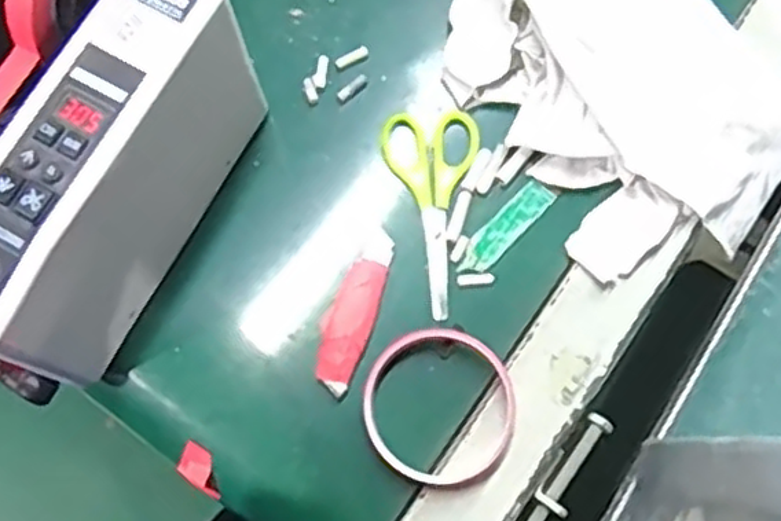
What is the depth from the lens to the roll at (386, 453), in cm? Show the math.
Edges: (438, 328), (438, 491)
Real size across the view ≈ 9.1 cm
Apparent size = 491 - 328 = 163 px
Focal length ≈ 840 px
Distance from the camera = focal length * real size / apparent size = 840 * 9.1 / 163 = 46.9 cm
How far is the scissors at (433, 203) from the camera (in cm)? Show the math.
Edges: (440, 117), (439, 324)
Real size across the view ≈ 12.9 cm
Apparent size = sqrt((440 - 439)^2 + (324 - 117)^2) = 207 px
Distance from the camera = focal length * real size / apparent size = 840 * 12.9 / 207 = 52.3 cm
